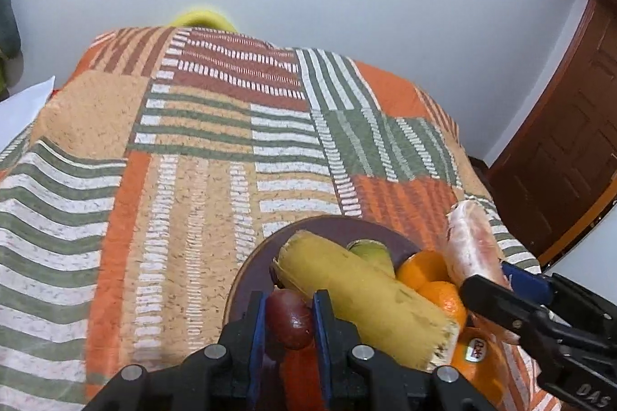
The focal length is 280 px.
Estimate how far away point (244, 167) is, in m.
0.252
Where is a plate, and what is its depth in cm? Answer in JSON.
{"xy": [247, 272], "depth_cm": 15.7}
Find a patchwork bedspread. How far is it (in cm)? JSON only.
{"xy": [111, 190], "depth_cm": 18.0}
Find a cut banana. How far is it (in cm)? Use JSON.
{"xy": [360, 303], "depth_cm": 12.0}
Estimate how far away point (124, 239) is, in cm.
15.9
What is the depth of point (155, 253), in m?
0.162
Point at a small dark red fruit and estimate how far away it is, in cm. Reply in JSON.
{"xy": [292, 319], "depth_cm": 11.1}
